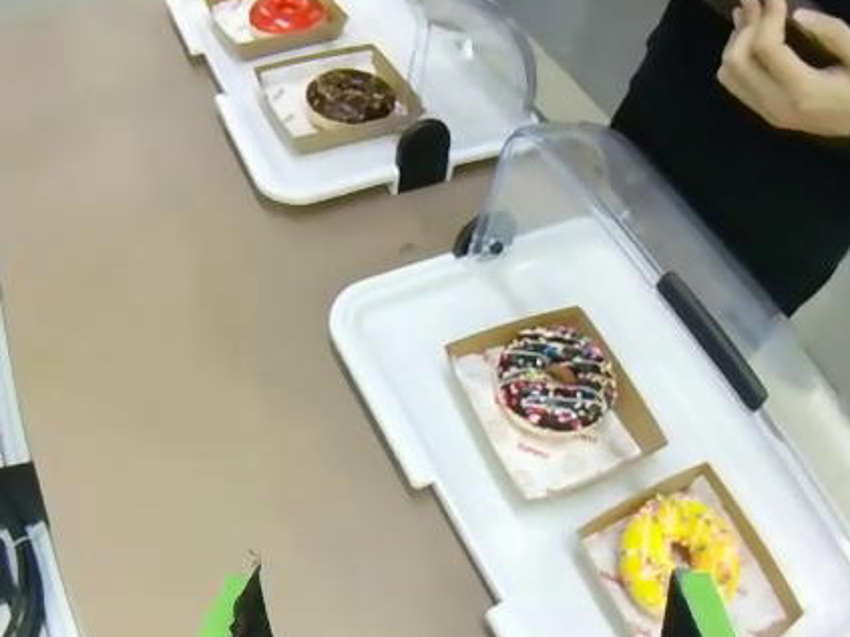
> Compared with the red-glazed donut at (286, 11), does the yellow donut at (676, 531) need the focus ring turned more toward minimum focus?
yes
> If the rule is 'grab the yellow donut at (676, 531) unless it is farther from the camera than the red-glazed donut at (286, 11)', should the yellow donut at (676, 531) be grabbed?
yes
> Turn the picture upside down. Is the red-glazed donut at (286, 11) now to the left or right of the yellow donut at (676, 531)?
right
> If pixel rows were numbered from the bottom of the photo upward, which of the red-glazed donut at (286, 11) or the yellow donut at (676, 531) would sit on a higher-numbered row?
the red-glazed donut
> Measuring each object's horizontal distance from the right edge of the image, which is closer, the yellow donut at (676, 531) or the red-glazed donut at (286, 11)?
the yellow donut
